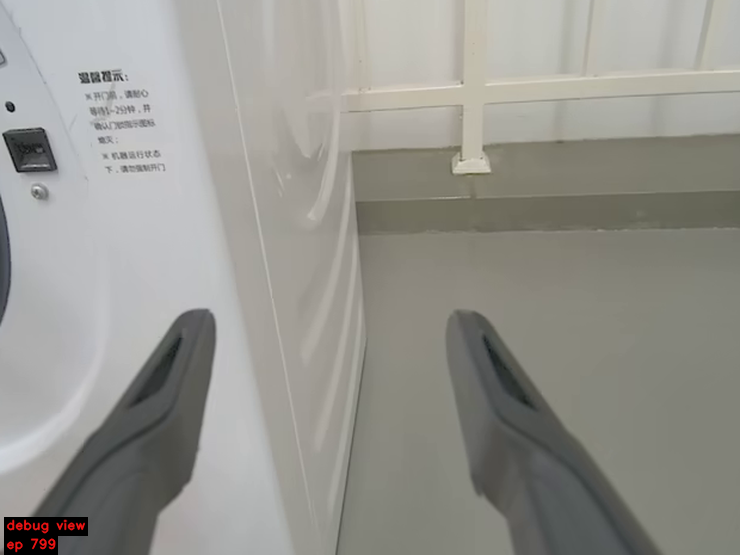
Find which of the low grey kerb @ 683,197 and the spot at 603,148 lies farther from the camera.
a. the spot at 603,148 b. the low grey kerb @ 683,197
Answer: a. the spot at 603,148
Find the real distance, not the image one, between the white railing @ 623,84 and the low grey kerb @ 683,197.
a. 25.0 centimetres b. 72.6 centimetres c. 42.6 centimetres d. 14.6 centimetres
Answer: a. 25.0 centimetres
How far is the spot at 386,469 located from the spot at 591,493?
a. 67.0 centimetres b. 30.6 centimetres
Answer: a. 67.0 centimetres
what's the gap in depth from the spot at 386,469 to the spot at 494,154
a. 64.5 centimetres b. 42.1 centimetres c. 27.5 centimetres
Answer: a. 64.5 centimetres
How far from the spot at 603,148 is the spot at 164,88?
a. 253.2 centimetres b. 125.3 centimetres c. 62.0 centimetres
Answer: b. 125.3 centimetres
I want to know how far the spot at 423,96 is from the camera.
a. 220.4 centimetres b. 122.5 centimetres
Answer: b. 122.5 centimetres
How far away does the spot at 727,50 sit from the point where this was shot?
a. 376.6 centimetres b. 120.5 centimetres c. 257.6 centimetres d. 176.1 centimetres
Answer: b. 120.5 centimetres
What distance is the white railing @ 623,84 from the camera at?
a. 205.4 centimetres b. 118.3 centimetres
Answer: b. 118.3 centimetres
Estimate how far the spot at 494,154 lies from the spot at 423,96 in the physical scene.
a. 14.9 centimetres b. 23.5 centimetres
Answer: b. 23.5 centimetres
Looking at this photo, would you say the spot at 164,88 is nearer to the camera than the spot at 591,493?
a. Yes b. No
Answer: b. No
